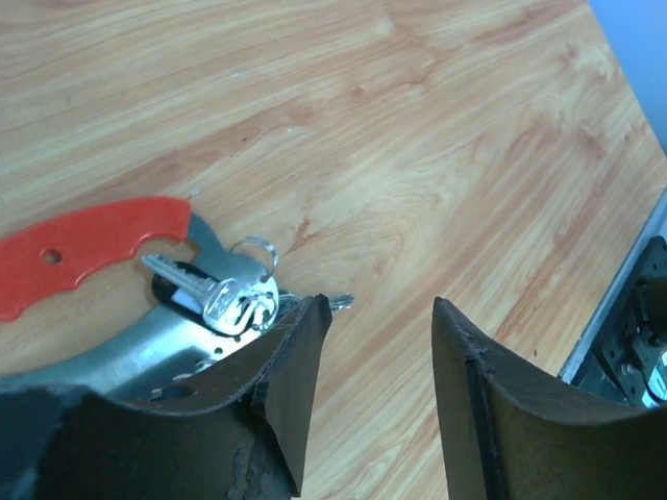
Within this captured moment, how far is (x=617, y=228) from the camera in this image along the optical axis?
43.1cm

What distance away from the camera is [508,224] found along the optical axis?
1.133 ft

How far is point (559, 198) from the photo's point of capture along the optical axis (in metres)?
0.390

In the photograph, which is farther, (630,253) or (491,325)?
(630,253)

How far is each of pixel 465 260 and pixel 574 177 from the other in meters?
0.187

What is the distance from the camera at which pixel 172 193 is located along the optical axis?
22.5cm

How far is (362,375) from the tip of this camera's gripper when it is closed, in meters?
0.116

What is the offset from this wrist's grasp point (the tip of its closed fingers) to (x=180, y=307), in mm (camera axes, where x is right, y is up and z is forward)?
(-81, -7, 59)

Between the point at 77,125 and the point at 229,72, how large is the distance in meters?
0.083

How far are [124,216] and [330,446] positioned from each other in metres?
0.150

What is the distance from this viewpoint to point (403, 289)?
280 millimetres

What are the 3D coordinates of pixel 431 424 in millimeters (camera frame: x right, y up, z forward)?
(60, -106, 267)

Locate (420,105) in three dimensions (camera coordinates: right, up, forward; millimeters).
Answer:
(64, 105, 325)

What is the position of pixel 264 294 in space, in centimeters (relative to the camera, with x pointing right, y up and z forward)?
(-3.4, -2.2, 22.7)

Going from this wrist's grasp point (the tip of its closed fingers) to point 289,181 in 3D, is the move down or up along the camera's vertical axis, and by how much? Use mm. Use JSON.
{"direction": "up", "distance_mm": 57}

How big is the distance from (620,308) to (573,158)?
0.150m

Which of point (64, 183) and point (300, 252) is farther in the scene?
point (300, 252)

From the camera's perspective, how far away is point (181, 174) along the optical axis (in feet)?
0.752

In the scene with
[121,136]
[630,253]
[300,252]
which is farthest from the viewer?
[630,253]

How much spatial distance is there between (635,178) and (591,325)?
0.704 feet

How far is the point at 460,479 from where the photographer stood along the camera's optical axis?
0.301 feet

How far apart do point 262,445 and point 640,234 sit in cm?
51.8

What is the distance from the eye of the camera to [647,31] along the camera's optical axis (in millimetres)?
539

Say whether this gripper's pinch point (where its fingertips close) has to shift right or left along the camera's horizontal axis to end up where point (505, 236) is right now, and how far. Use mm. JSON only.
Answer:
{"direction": "right", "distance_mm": 121}

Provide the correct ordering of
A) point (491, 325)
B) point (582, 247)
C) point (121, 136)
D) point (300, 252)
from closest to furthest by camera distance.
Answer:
point (121, 136), point (300, 252), point (491, 325), point (582, 247)

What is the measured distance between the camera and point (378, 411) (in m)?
0.251

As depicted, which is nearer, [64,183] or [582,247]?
[64,183]
